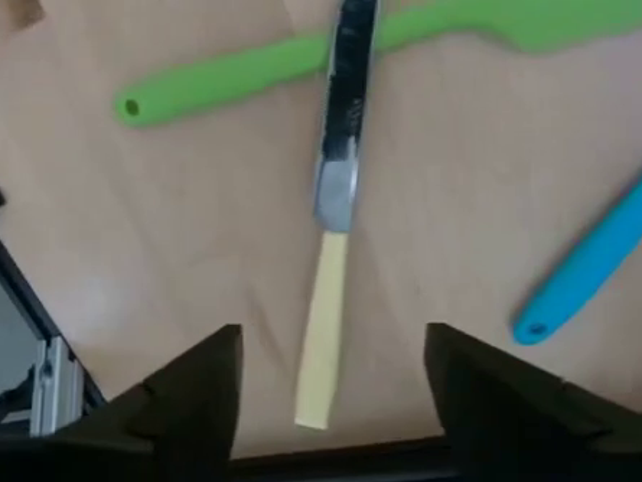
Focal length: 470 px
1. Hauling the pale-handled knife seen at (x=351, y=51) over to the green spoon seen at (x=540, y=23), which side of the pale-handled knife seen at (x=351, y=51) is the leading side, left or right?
right
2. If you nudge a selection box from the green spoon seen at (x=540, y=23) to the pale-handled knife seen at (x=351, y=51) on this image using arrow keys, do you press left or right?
left
